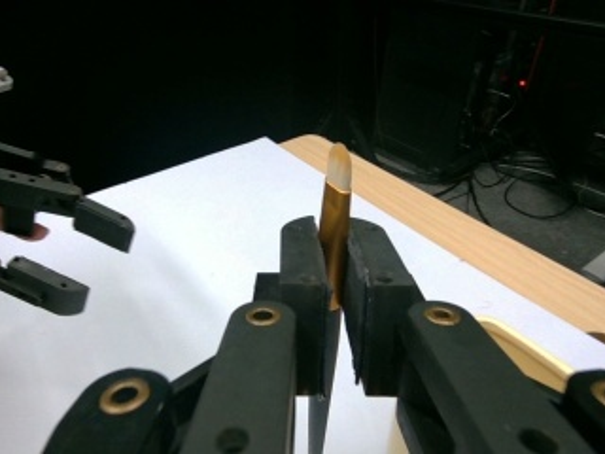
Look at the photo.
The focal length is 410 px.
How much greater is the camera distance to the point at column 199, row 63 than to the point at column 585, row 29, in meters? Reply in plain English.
0.43 metres farther.
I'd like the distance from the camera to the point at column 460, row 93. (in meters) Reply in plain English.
About 1.54 metres.
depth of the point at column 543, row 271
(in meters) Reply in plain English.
The point at column 543, row 271 sits about 0.47 metres away.
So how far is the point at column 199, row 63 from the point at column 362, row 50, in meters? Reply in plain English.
I get 0.61 metres.
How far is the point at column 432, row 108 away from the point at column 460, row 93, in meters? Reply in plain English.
My estimate is 0.12 metres.
